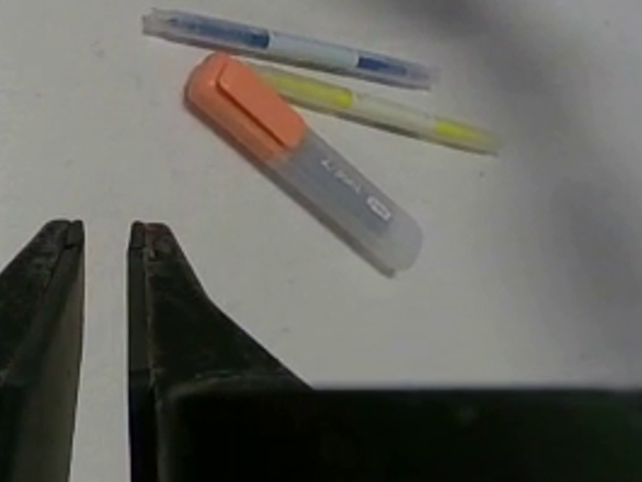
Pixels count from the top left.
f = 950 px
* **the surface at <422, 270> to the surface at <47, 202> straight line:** 17.5 centimetres.
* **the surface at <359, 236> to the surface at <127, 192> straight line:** 10.3 centimetres.
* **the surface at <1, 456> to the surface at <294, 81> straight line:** 31.3 centimetres.
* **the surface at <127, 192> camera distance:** 32.2 centimetres.
